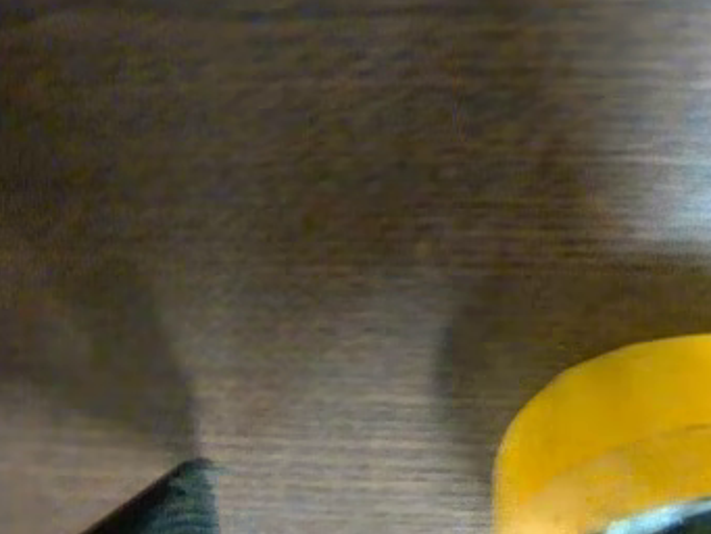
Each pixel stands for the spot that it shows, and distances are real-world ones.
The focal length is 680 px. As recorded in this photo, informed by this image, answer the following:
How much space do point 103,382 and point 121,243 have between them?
0.024m

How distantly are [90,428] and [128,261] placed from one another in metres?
0.031

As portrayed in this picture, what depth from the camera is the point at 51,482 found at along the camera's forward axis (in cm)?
11.8

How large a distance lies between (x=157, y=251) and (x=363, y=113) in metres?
0.035

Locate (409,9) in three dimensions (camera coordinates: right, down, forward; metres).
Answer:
(0.006, -0.029, 0.076)

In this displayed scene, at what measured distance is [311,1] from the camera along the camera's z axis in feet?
0.255

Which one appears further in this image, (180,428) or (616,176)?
(180,428)

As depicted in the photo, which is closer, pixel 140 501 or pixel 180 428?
pixel 140 501

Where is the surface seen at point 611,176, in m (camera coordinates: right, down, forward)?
(0.031, -0.011, 0.078)

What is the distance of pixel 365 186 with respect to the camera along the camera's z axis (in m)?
0.085

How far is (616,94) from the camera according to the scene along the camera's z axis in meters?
0.074

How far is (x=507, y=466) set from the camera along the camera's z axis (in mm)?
86

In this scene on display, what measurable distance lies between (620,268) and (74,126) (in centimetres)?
7.2

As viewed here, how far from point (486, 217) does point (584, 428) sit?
0.028m

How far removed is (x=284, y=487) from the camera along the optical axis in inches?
4.26

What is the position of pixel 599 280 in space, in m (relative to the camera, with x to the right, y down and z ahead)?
(0.031, 0.002, 0.083)

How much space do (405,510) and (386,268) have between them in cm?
4.1

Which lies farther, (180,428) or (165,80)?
(180,428)

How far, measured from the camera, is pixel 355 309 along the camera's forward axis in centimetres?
9.3

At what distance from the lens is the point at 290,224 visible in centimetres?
9.0

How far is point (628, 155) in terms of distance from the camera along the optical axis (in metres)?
0.076
